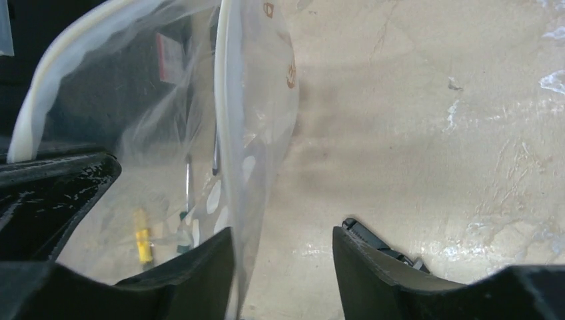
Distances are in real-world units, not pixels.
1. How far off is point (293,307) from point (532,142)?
0.291 m.
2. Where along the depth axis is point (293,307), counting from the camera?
0.341 m.
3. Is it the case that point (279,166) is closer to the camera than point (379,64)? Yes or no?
No.
